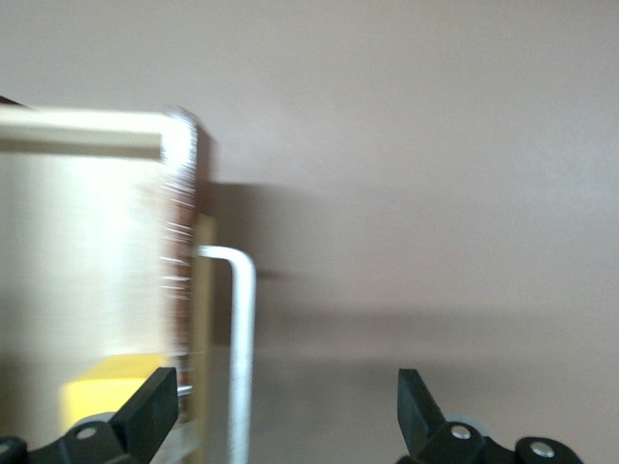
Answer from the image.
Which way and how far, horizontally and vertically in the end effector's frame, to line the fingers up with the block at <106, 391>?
0.118 m left, then 0.040 m down
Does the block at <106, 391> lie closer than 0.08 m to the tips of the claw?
no
